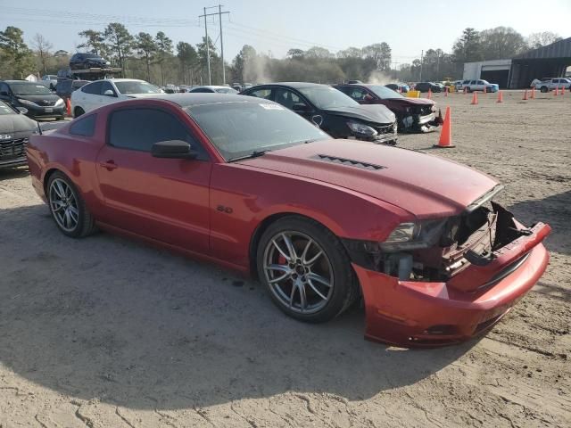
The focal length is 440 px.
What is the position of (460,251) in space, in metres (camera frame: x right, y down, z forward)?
(1.15, 0.24, 2.85)

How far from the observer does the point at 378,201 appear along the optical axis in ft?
8.87

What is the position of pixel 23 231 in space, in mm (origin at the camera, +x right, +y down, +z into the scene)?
(-3071, 204, 5117)

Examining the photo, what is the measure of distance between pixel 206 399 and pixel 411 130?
12.1 metres

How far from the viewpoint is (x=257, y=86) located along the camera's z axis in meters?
10.0

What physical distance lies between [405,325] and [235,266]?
4.65ft

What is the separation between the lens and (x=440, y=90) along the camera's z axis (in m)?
58.1

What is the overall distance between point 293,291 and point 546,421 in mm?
1630

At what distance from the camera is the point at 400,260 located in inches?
103

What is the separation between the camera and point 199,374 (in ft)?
8.50

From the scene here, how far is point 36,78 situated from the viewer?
5562 cm

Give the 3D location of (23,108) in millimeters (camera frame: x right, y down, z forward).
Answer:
(-9658, -3900, 16094)

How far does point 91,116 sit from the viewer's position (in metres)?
4.63

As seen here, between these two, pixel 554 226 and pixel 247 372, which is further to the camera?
pixel 554 226

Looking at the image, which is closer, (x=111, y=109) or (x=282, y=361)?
(x=282, y=361)

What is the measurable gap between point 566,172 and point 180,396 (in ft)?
24.7

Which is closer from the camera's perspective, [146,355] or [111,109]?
[146,355]

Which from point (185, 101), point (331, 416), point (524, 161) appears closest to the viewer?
point (331, 416)

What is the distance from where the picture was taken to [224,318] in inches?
125

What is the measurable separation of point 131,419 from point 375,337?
1.45m

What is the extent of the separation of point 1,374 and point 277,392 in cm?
168

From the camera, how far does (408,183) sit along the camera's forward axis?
9.64 feet

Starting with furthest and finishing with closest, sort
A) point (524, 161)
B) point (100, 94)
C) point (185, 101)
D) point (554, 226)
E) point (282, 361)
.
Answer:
point (100, 94) > point (524, 161) > point (554, 226) > point (185, 101) > point (282, 361)
